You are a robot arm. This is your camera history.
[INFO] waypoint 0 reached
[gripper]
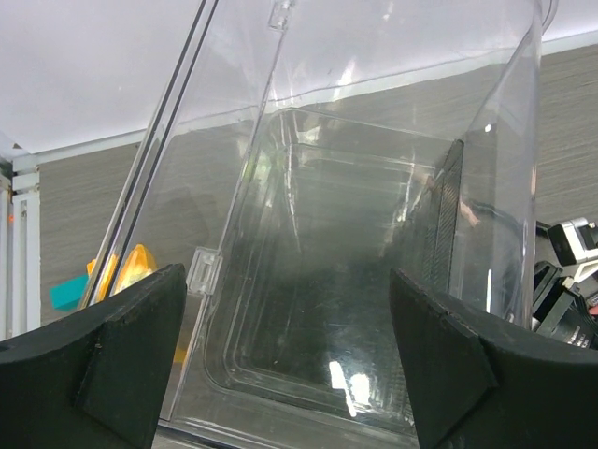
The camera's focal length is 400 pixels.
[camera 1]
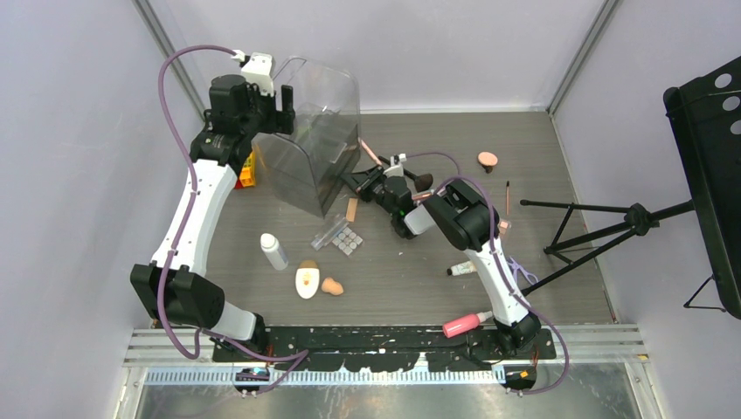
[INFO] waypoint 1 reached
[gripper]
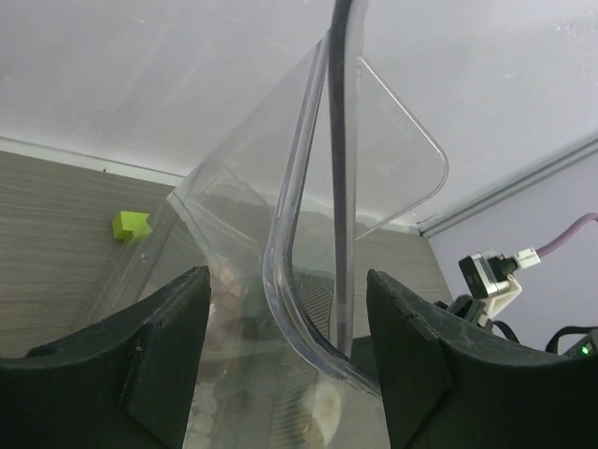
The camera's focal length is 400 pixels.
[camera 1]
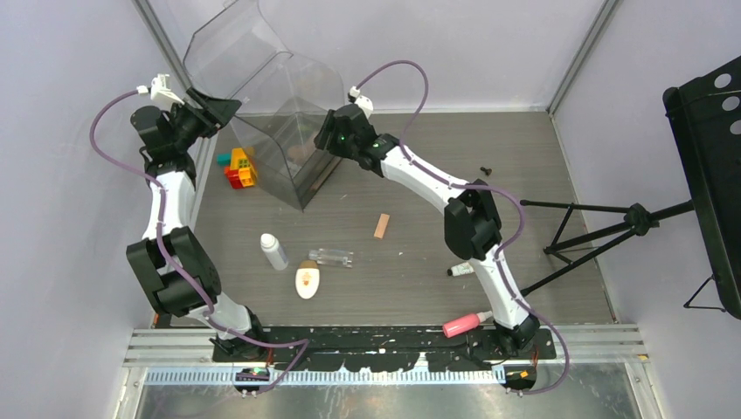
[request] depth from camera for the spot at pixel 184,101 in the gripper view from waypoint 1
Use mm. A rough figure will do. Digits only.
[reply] 458
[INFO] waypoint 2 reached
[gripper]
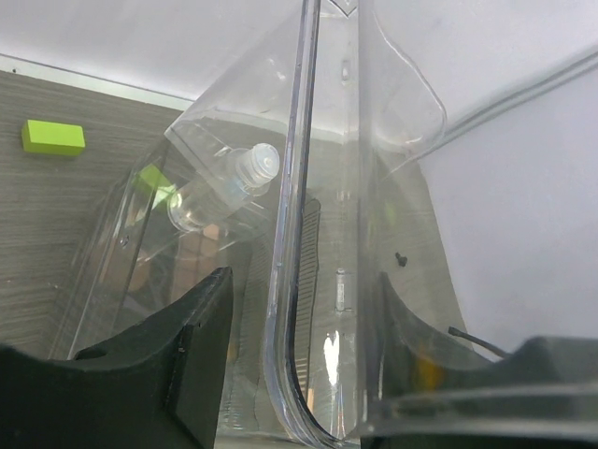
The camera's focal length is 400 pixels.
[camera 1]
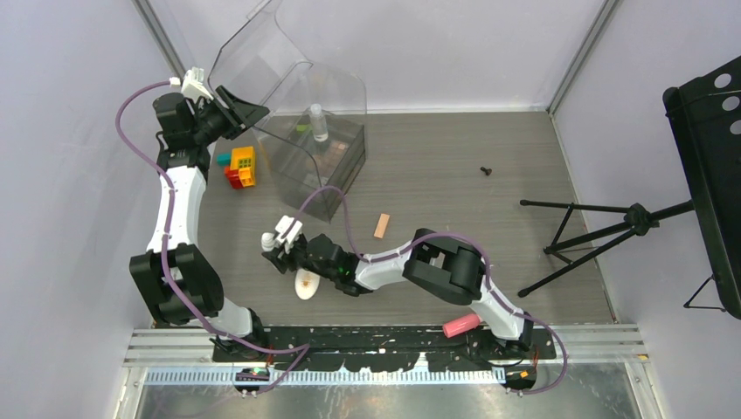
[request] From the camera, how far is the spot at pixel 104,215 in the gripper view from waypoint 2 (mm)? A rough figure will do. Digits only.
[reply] 427
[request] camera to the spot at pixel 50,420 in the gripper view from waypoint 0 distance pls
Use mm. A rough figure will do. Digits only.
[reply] 67
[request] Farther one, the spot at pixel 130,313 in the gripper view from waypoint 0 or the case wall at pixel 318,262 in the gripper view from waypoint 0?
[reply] case wall at pixel 318,262 in the gripper view from waypoint 0
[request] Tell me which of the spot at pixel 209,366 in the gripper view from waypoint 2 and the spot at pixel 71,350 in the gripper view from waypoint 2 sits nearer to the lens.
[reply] spot at pixel 209,366 in the gripper view from waypoint 2
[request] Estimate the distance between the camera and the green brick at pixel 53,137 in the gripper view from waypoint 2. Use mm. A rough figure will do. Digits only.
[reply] 393
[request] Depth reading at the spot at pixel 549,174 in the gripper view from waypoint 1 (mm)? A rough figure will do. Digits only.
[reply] 919
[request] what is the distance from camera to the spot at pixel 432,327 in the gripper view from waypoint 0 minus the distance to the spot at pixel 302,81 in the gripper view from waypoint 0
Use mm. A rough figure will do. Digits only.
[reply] -434
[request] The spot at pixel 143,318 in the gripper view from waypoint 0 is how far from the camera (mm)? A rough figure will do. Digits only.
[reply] 107
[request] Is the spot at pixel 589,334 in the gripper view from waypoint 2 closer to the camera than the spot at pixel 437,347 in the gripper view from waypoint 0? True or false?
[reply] false
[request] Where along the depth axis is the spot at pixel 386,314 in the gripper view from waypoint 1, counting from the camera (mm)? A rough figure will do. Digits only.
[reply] 115
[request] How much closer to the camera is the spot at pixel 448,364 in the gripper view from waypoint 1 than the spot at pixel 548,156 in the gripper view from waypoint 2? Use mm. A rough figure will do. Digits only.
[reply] 770
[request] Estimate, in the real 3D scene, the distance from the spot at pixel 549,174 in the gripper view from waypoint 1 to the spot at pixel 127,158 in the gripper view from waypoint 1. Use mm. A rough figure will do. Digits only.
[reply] 888
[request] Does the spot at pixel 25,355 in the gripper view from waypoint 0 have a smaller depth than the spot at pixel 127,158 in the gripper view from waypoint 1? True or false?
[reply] true
